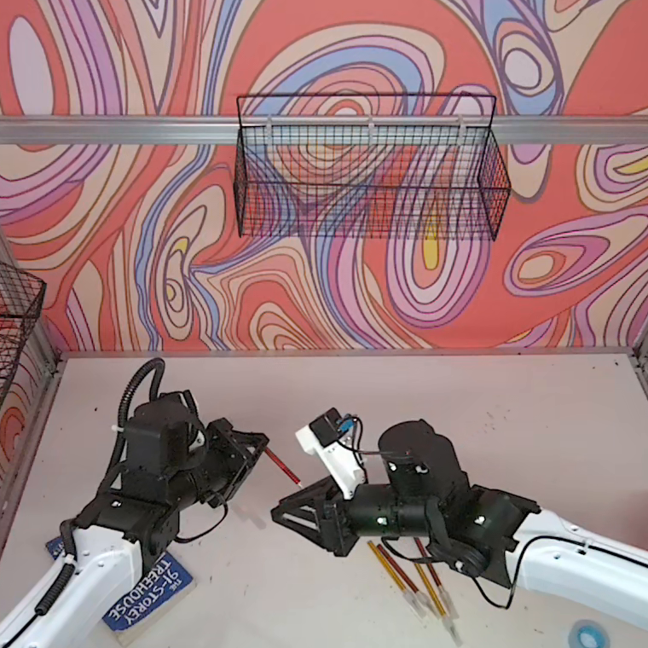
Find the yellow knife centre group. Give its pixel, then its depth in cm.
(412, 600), 90.3 cm
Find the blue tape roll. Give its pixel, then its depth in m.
(588, 639), 0.873 m
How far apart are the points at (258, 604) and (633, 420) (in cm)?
74.5
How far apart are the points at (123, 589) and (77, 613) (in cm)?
7.0
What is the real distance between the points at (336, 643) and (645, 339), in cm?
86.0
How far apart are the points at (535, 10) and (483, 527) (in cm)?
69.8
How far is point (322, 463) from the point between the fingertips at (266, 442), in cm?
17.7
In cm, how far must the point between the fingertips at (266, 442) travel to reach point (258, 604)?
25.6
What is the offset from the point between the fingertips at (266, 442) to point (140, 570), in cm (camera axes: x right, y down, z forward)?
-9.8, 11.0, -23.7
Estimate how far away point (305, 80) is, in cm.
89.1
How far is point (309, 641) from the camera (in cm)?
88.7
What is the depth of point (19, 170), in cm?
96.6
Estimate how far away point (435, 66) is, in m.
0.879
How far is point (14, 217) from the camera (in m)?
1.029
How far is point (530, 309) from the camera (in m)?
1.196
